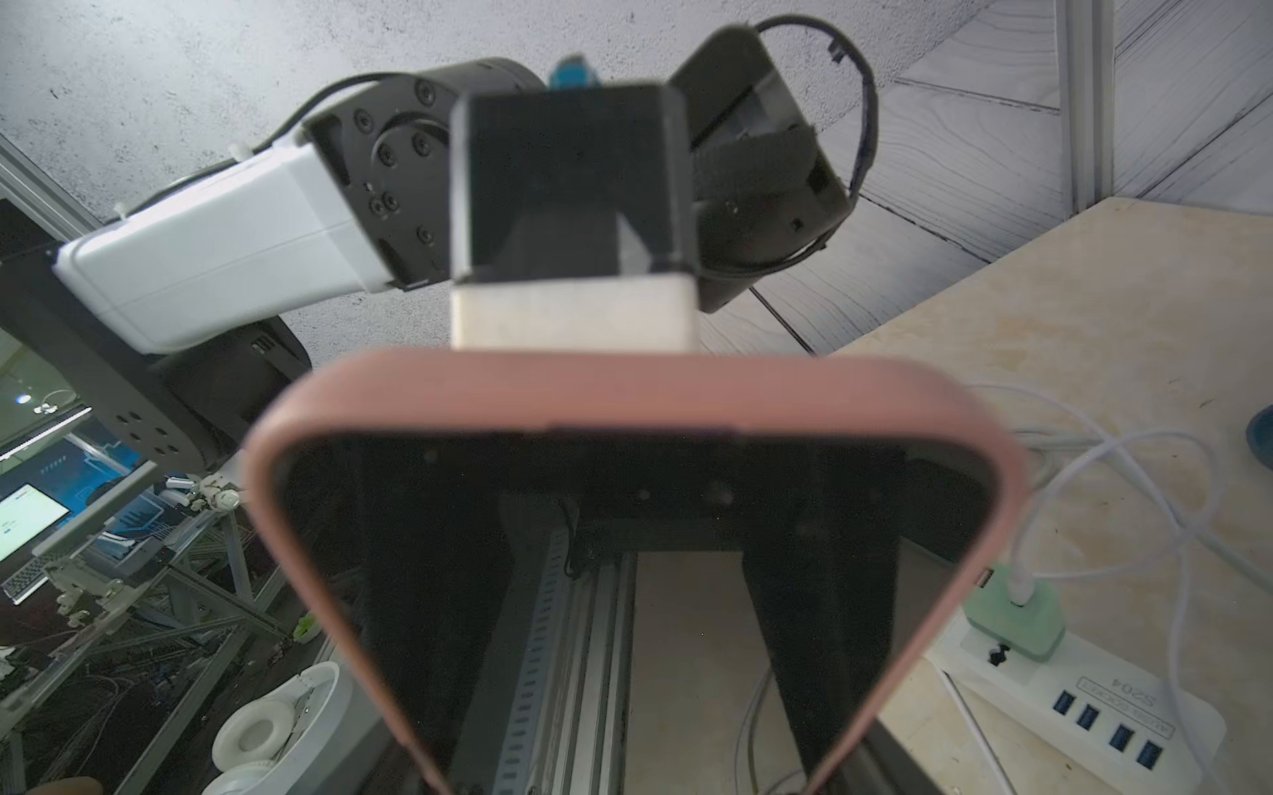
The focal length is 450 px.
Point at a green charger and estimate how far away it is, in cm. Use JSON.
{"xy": [1028, 627], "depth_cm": 22.9}
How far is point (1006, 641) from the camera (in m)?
0.25
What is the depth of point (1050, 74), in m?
0.48
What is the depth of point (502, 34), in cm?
45.3
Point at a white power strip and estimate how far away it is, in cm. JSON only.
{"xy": [1085, 699], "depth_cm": 22.6}
